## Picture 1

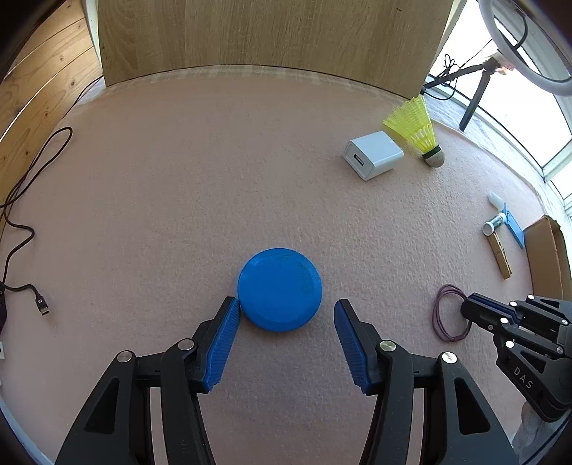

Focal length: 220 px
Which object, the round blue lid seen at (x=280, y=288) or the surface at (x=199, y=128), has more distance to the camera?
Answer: The surface at (x=199, y=128)
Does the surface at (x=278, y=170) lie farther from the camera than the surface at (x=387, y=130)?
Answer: No
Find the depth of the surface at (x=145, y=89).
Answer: About 0.207 m
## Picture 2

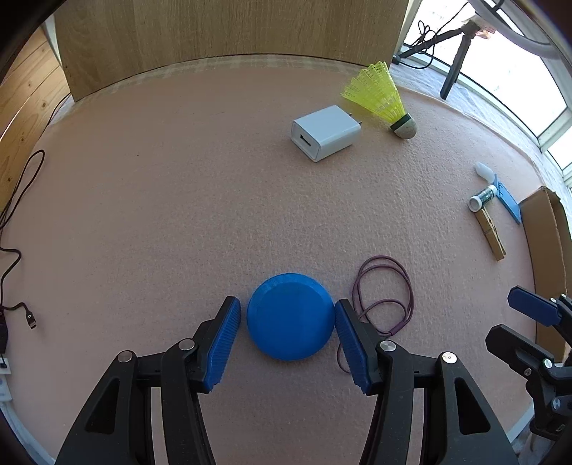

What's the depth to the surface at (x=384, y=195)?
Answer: About 0.161 m
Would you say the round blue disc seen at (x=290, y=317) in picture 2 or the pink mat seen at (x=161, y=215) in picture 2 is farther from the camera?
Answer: The pink mat
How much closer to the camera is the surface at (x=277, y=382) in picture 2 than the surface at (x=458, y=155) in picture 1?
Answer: 0.117 m
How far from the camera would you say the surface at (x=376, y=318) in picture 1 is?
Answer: About 0.137 m
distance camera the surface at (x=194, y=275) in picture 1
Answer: About 0.133 m
